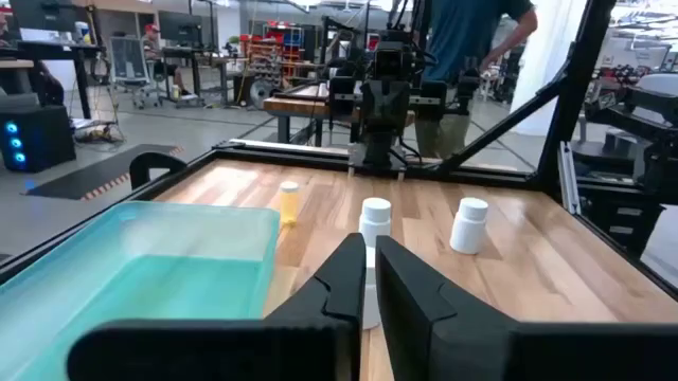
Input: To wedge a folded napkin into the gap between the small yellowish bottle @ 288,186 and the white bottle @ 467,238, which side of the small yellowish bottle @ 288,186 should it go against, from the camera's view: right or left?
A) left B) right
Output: B
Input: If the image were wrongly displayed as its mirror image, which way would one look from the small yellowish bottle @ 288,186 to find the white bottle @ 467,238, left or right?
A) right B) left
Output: B
